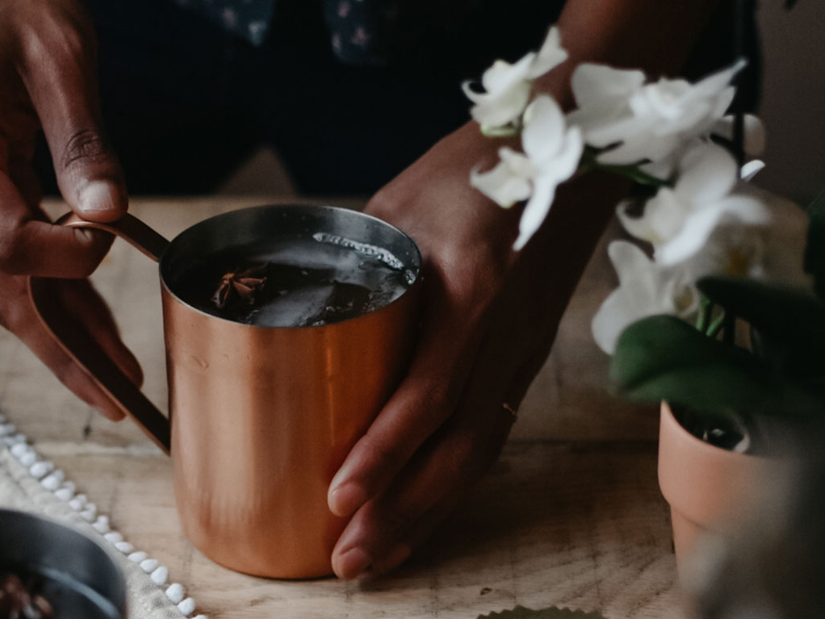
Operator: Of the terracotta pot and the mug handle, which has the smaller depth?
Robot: the terracotta pot
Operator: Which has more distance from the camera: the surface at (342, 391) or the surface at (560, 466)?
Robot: the surface at (560, 466)
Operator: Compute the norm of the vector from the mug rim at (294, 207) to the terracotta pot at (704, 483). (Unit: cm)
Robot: roughly 17.0 cm
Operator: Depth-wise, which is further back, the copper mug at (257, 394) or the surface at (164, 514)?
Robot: the surface at (164, 514)
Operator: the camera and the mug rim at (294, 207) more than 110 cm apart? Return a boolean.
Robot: false
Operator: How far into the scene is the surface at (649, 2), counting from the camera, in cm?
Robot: roughly 52.5 cm
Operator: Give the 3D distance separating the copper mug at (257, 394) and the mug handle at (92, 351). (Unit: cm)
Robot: roughly 8.9 cm
